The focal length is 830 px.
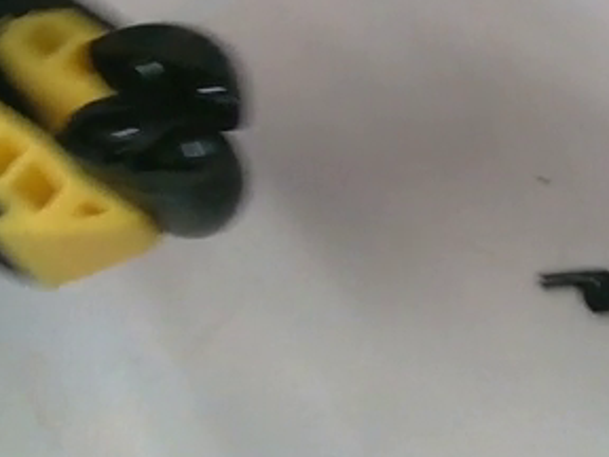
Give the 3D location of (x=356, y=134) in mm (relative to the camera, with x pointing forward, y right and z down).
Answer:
(410, 26, -47)

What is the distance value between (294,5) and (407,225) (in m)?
0.196

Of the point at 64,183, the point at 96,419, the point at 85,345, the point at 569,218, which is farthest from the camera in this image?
the point at 85,345

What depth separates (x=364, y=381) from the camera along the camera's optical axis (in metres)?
0.331

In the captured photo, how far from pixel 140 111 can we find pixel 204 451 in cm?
18.3

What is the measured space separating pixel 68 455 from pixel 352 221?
0.523 feet

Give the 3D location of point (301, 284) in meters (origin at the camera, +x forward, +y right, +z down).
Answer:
(0.373, -0.001, 0.024)

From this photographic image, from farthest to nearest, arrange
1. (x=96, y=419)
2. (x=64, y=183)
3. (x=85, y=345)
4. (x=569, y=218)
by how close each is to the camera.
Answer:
(x=85, y=345) > (x=96, y=419) > (x=569, y=218) > (x=64, y=183)

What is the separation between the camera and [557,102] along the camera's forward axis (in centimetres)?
36.3

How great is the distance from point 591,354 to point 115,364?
214 mm

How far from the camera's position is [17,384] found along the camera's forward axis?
421 mm

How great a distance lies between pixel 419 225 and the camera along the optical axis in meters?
0.361

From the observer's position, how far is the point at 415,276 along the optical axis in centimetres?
34.7

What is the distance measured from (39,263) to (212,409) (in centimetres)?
15.9

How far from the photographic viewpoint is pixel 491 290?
32.7 centimetres

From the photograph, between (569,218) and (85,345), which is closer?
(569,218)

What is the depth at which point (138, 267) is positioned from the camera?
428 millimetres

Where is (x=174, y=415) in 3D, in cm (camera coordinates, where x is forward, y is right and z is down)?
(36.6, -5.4, 7.7)

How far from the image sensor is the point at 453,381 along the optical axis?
0.314m

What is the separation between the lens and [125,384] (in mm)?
389

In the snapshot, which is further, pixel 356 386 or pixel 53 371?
pixel 53 371

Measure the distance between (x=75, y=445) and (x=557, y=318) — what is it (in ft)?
0.705
